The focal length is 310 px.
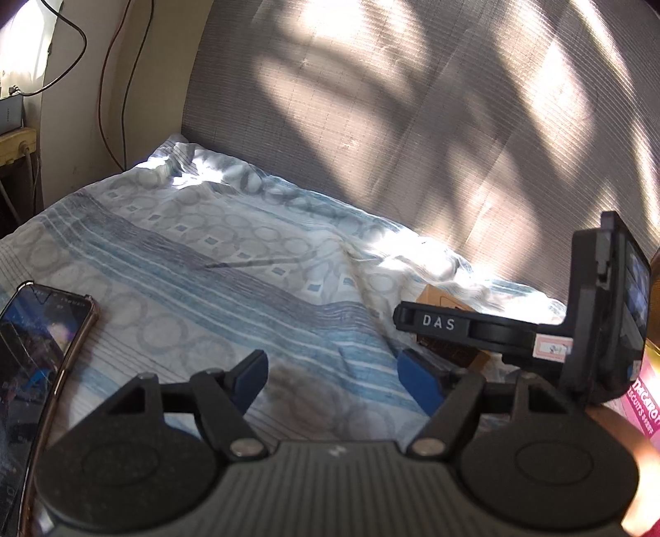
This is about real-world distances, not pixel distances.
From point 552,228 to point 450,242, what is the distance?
15.7 cm

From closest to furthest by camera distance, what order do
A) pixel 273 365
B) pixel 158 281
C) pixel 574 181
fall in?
1. pixel 273 365
2. pixel 158 281
3. pixel 574 181

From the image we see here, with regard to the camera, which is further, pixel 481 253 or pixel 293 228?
pixel 481 253

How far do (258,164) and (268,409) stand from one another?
0.329 metres

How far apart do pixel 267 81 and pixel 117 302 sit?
0.303m

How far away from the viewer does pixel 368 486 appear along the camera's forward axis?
47mm

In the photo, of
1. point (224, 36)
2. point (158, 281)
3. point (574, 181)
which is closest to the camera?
point (158, 281)

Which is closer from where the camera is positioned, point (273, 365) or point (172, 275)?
point (273, 365)

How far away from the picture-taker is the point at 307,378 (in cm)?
17.0

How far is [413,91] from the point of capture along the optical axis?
11.69 inches

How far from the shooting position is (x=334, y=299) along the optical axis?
23.2 cm

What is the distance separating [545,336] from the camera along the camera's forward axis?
0.125 m

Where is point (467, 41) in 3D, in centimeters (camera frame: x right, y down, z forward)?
(15.0, -27.7, 24.6)

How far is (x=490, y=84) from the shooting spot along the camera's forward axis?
0.885ft

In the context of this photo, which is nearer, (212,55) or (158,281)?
(158,281)

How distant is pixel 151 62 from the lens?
29.1cm

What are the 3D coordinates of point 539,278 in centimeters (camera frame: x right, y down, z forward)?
(30.5, -1.0, 39.3)

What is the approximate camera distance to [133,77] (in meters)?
0.301

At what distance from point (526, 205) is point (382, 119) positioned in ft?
0.710

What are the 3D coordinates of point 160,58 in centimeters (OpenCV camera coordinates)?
(-24.7, -31.6, 28.9)

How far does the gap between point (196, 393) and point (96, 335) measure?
0.116 metres

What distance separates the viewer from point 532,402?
0.252 feet

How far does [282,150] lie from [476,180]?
0.247m
